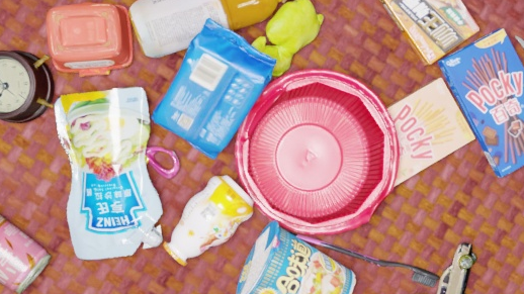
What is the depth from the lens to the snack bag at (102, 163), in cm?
104.4
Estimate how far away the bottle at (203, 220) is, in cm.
104.8
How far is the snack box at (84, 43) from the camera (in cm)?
102.7
